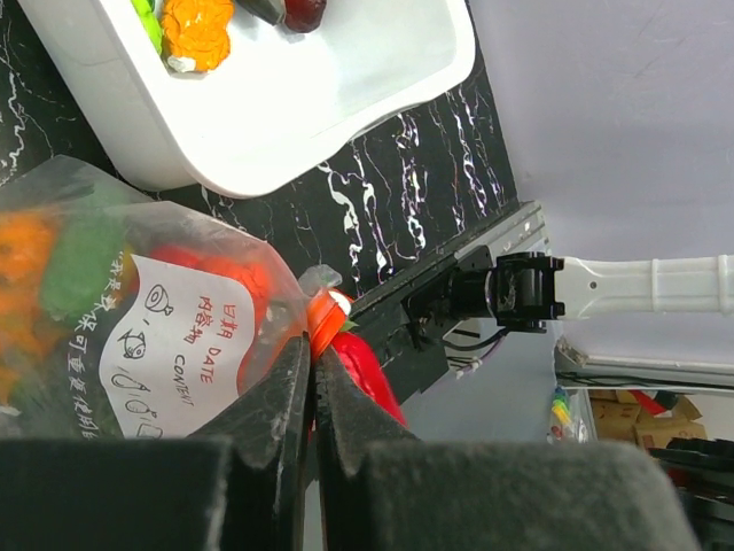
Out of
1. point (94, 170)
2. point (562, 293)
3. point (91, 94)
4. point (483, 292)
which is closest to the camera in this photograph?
point (91, 94)

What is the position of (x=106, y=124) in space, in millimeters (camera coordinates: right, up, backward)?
(-170, 99, -307)

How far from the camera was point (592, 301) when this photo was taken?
50.8cm

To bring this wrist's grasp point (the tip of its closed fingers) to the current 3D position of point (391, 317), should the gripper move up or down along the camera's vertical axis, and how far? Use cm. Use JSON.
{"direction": "down", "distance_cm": 2.7}

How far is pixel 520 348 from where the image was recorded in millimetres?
786

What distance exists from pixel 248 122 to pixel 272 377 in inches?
14.75

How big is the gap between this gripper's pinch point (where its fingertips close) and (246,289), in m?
0.027

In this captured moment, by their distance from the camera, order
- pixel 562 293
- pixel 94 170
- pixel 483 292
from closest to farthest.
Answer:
1. pixel 94 170
2. pixel 562 293
3. pixel 483 292

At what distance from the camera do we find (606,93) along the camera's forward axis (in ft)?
2.364

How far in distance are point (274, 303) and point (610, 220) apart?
757 millimetres

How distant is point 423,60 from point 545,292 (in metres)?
0.263

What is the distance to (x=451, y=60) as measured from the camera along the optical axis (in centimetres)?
42.2

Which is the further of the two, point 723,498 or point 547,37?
point 547,37

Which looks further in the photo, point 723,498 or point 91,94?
point 91,94

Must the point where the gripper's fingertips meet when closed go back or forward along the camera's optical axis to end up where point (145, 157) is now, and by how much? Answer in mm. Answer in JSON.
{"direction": "forward", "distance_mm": 159}

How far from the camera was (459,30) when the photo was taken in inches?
16.91

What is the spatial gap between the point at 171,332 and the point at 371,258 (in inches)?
15.62

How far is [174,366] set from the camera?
0.514 feet

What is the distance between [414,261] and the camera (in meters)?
0.603

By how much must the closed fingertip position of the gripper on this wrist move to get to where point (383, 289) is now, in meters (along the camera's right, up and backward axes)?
(0.034, 0.004, -0.408)

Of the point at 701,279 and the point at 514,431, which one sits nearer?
the point at 701,279

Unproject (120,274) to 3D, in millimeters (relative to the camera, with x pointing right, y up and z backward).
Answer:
(-90, 0, -174)

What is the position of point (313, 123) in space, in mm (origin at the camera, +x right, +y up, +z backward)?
(-52, 145, -473)

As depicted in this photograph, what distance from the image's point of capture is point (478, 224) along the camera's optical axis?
712 millimetres

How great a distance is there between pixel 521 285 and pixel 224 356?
449 millimetres

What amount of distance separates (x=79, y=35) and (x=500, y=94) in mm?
663

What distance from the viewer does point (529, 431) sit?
793 millimetres
